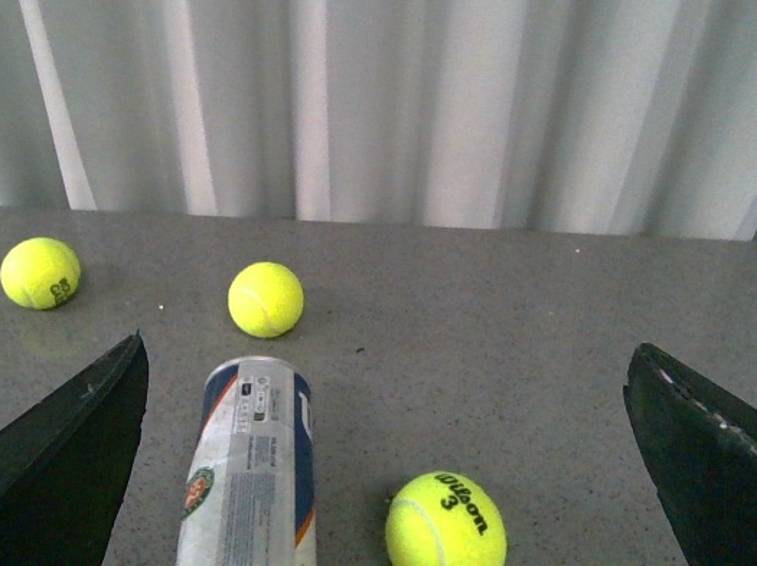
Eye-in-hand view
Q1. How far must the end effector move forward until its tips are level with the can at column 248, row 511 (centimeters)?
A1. 11.1 centimeters from the fingertips.

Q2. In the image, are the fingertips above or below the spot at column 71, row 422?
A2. In the image, the fingertips are above the spot at column 71, row 422.

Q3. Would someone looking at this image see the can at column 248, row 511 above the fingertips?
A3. No.

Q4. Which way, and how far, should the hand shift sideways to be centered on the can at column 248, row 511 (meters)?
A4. Just about 0.052 meters left.

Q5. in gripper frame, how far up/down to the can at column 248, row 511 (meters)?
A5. You'd move 0.214 meters down.

